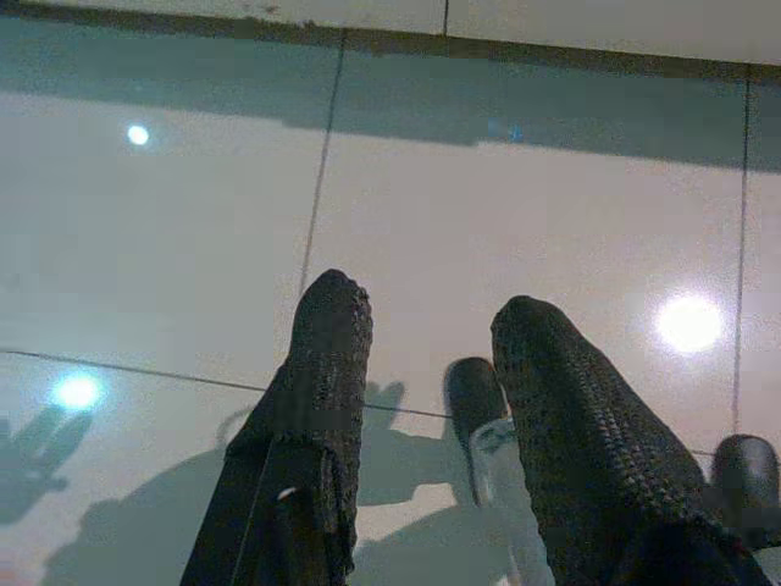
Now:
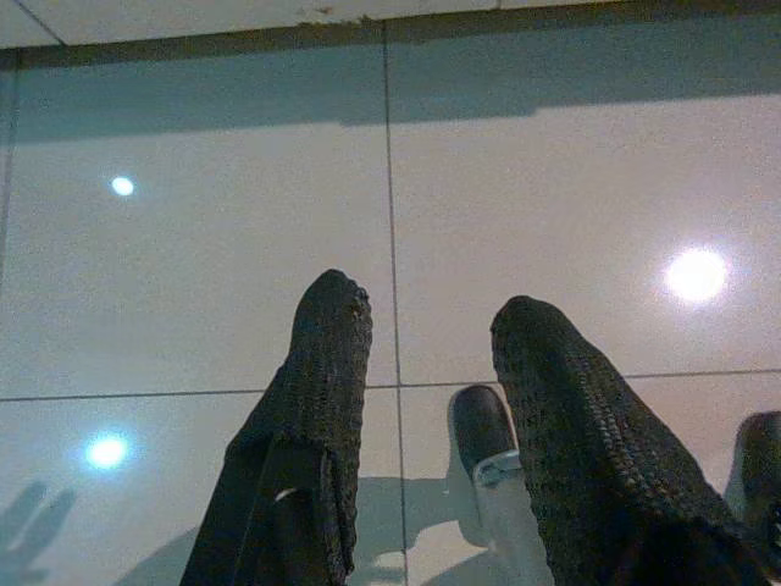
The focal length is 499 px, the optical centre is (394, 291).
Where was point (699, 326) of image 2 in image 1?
hidden
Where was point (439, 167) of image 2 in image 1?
[367, 185]
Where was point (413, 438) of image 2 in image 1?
hidden
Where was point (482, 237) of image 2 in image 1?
[394, 262]
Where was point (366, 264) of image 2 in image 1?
[275, 268]
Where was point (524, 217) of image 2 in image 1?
[439, 250]
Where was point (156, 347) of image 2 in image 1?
[62, 311]
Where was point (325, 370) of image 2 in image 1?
on the gripper
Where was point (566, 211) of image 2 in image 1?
[483, 251]
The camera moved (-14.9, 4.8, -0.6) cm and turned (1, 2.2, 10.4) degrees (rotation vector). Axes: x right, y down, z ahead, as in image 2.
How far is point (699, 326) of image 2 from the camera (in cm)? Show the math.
In image 1: hidden, so can't triangulate
Estimated depth ≈ 62.6 cm
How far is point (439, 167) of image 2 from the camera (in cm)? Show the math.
In image 1: (367, 185)
Lens distortion: small
With the camera's turn undone = (367, 185) rotated by (-1, -2.2, -10.4) degrees = (330, 202)
Disparity in x = 330 - 439 = -109 px
Pixels from centre = 330 - 394 = -64 px
Depth = (focal length · move right - pixels from centre · move ahead) / disparity = (499 · (-14.9) - (-64) · (-0.6)) / (-109) = (-7435.1 - 38.4) / (-109) = -7473.5 / (-109) = 68.6 cm
